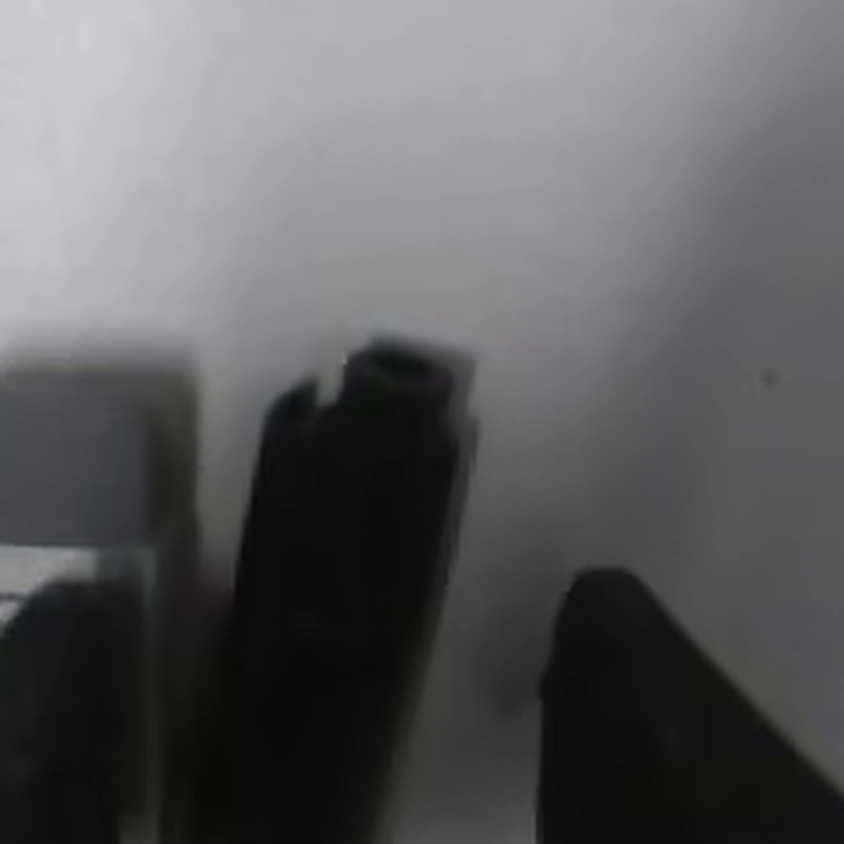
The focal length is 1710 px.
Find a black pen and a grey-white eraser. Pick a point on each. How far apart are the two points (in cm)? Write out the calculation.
Black pen: pixel (355, 457), depth ≈ 10.4 cm
Grey-white eraser: pixel (57, 474), depth ≈ 10.8 cm
Offset in the image plane ≈ 1.9 cm
Depth offset = 10.8 - 10.4 = 0.4 cm
Straight-line distance = √(offset in the image plane² + depth offset²) = √(1.9² + 0.4²) = 1.9 cm
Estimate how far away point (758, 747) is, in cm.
9.4
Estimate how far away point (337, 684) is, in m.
0.109
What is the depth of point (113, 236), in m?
0.104
